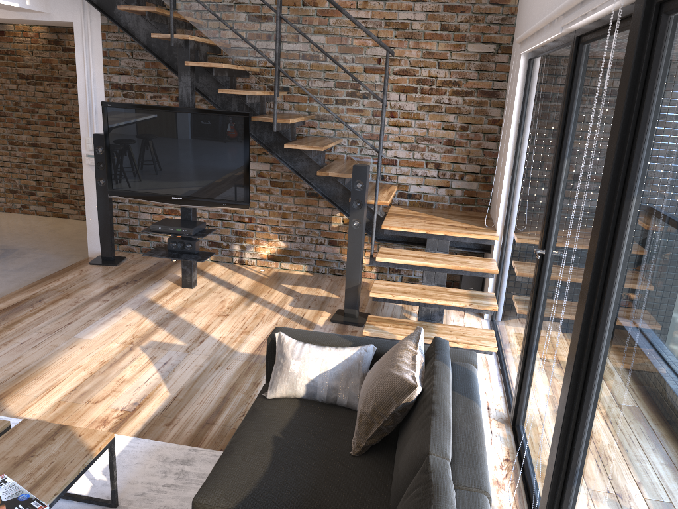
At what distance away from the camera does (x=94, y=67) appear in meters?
5.49

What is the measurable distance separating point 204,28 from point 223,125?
0.70 m

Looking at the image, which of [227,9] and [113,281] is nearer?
[227,9]

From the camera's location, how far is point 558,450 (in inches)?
83.8

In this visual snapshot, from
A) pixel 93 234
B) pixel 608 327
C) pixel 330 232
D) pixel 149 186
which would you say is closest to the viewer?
pixel 608 327

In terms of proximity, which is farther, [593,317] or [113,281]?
[113,281]

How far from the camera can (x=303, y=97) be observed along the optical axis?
14.0 feet

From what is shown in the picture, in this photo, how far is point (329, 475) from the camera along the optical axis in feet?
7.09

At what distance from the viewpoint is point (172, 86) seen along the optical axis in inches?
213

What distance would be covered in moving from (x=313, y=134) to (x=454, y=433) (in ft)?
12.2

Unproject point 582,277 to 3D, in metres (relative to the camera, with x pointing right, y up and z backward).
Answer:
(0.93, -0.05, -2.25)

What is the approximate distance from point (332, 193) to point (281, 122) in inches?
30.8

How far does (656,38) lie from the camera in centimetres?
167

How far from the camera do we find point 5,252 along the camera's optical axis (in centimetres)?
638

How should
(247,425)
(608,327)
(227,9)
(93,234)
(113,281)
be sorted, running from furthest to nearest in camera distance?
(93,234) → (113,281) → (227,9) → (247,425) → (608,327)

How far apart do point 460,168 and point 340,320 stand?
70.2 inches

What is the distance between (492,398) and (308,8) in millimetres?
2890

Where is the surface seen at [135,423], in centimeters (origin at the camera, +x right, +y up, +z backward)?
(-106, -83, -306)

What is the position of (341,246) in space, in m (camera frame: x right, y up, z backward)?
(0.02, 0.16, -5.56)

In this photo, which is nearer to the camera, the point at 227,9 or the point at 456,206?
the point at 227,9

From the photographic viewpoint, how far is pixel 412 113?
201 inches

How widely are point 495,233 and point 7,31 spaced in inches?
262

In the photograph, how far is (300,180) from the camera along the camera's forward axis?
5.45 metres
